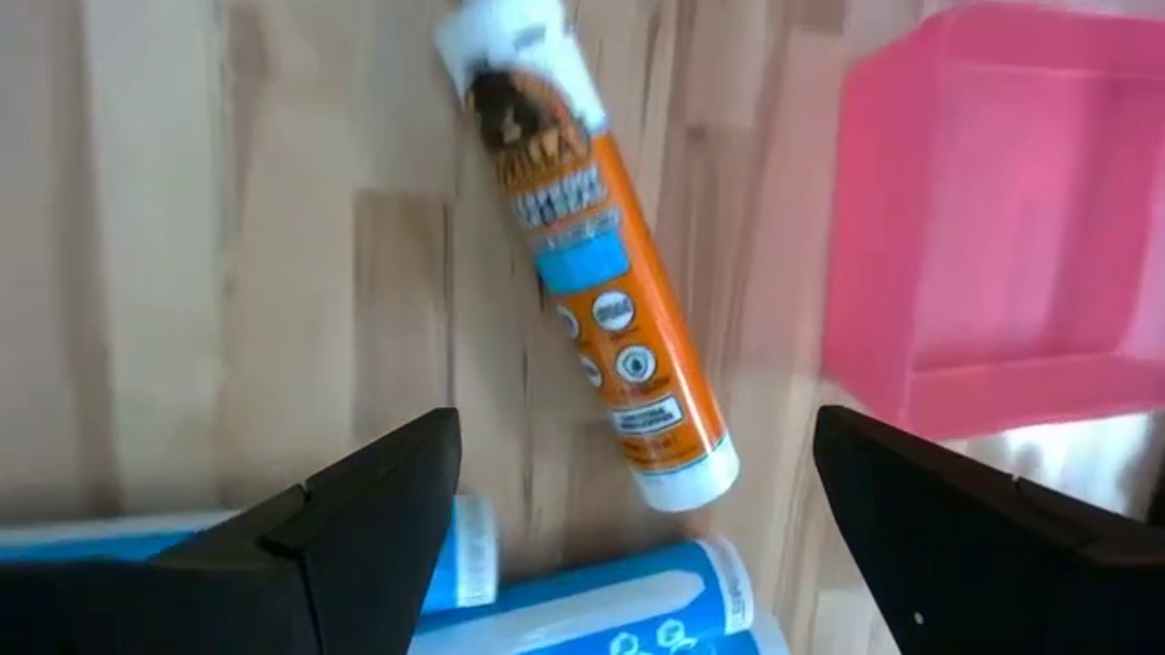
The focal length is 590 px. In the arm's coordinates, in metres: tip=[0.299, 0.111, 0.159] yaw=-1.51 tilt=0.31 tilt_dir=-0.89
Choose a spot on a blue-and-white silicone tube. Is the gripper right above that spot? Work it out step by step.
Blue-and-white silicone tube: pixel (661, 601)
Spot straight below the gripper: (523, 303)
Error right in the picture ≈ 0.053 m
Error up in the picture ≈ -0.131 m
Picture right, in the arm's axes = (cos(yaw), sin(yaw)) = (cos(-1.51), sin(-1.51)) = (0.061, -0.998)
Picture up, in the arm's axes = (-sin(yaw), cos(yaw)) = (0.998, 0.061)
Move = error right * picture right + error up * picture up = 0.053 * (0.061, -0.998) + (-0.131) * (0.998, 0.061) = (-0.128, -0.061) m
New position = tip + move = (0.299, 0.111) + (-0.128, -0.061) = (0.171, 0.050) m
Length of the move = sqrt((-0.128)^2 + (-0.061)^2) = 0.142 m
Lined up (within 0.02 m)? 0.142 >= 0.02, so no
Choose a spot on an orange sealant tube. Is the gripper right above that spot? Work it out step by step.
Orange sealant tube: pixel (506, 44)
Spot straight below the gripper: (523, 303)
Error right in the picture ≈ -0.010 m
Error up in the picture ≈ 0.098 m
Picture right, in the arm's axes = (cos(yaw), sin(yaw)) = (cos(-1.51), sin(-1.51)) = (0.061, -0.998)
Picture up, in the arm's axes = (-sin(yaw), cos(yaw)) = (0.998, 0.061)
Move = error right * picture right + error up * picture up = -0.010 * (0.061, -0.998) + 0.098 * (0.998, 0.061) = (0.097, 0.016) m
New position = tip + move = (0.299, 0.111) + (0.097, 0.016) = (0.396, 0.127) m
Length of the move = sqrt(0.097^2 + 0.016^2) = 0.098 m
Lined up (within 0.02 m)? 0.098 >= 0.02, so no
